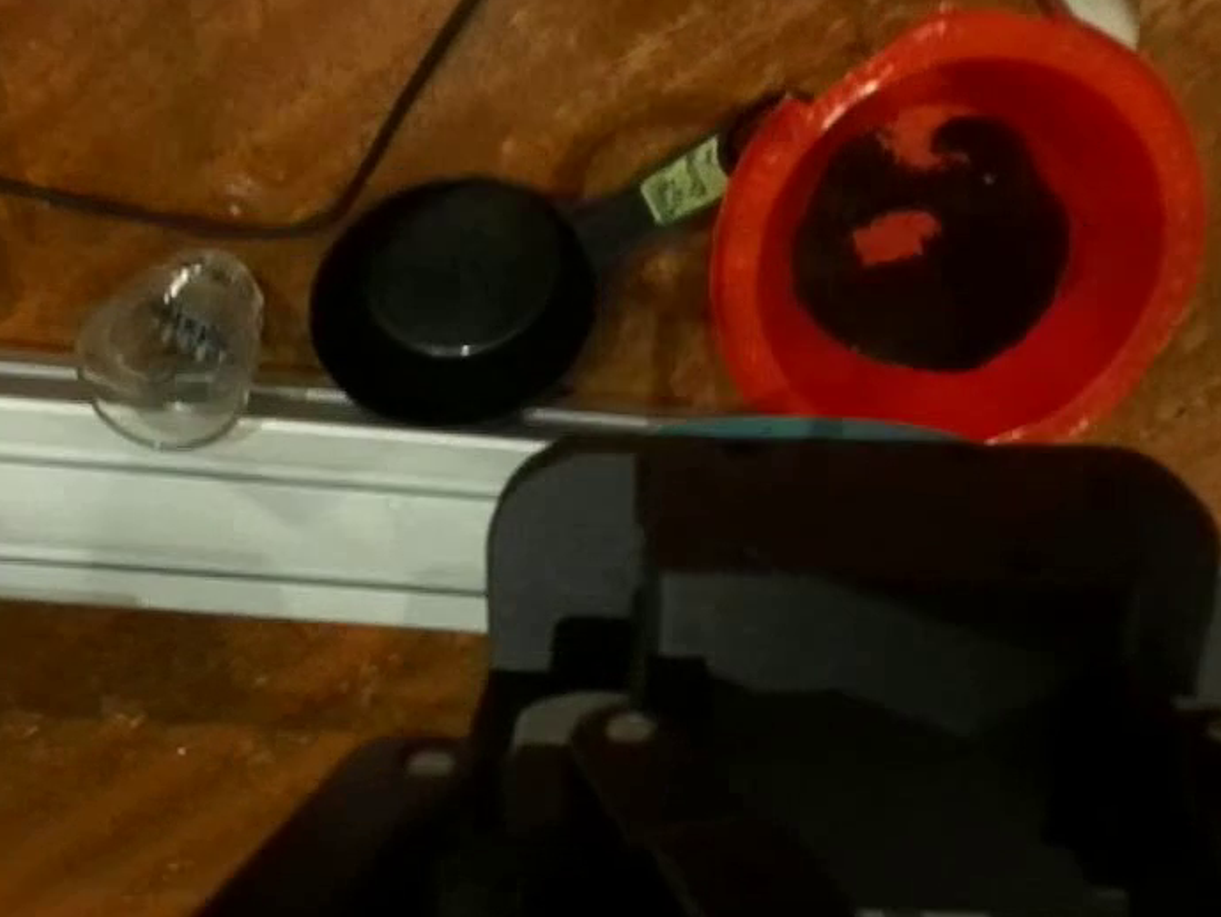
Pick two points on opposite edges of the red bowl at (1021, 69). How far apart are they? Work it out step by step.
Actual span ≈ 14.6 cm
Opposite edges: (728, 193), (1200, 252)
Span in the image = √((1200 - 728)² + (252 - 193)²) = 476 px
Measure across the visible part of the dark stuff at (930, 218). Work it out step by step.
Actual span ≈ 7.9 cm
Opposite edges: (930, 130), (930, 369)
Span in the image = 369 - 130 = 239 px
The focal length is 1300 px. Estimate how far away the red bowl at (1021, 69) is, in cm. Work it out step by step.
Depth = focal length · actual span / span in the image = 1300 · 14.6 / 476 = 39.9 cm
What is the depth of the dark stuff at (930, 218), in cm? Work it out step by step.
Depth = focal length · actual span / span in the image = 1300 · 7.9 / 239 = 43.0 cm
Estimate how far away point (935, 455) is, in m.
0.164
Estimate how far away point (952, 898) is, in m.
0.152
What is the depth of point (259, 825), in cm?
57.1
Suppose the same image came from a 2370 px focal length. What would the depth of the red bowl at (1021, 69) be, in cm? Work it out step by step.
Depth = focal length · actual span / span in the image = 2370 · 14.6 / 476 = 72.7 cm
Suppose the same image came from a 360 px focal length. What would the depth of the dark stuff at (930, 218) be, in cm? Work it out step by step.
Depth = focal length · actual span / span in the image = 360 · 7.9 / 239 = 11.9 cm
